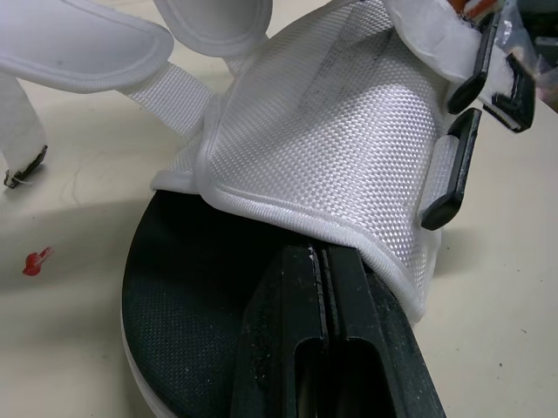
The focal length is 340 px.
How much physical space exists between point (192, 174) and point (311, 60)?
57 mm

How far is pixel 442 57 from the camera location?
0.103m

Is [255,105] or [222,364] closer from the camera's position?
[222,364]

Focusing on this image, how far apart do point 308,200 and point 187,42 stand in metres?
0.103

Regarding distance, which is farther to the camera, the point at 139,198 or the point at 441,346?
the point at 139,198

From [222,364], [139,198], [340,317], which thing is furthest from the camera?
[139,198]

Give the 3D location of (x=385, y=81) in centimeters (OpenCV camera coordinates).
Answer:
(3.3, -4.0, 10.5)

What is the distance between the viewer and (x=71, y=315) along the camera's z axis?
0.373 ft

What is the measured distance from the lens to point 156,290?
106 millimetres

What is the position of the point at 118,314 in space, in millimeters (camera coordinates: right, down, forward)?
(-54, 35, 112)

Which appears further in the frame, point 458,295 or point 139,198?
point 139,198

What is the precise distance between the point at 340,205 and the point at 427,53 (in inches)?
2.26

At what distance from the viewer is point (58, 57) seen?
10.7cm

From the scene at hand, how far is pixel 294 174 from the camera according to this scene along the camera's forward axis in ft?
0.295

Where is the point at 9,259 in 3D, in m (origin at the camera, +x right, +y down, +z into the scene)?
(-0.107, 0.020, 0.134)

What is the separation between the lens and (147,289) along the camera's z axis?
4.21 inches

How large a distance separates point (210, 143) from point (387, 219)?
0.065 m

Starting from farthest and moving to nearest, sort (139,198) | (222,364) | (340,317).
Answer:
1. (139,198)
2. (222,364)
3. (340,317)

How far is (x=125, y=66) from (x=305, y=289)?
0.346 ft

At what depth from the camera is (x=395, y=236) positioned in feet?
0.294

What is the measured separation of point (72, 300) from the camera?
0.386ft

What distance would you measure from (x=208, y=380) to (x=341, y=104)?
8.6 cm

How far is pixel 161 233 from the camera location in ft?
0.397
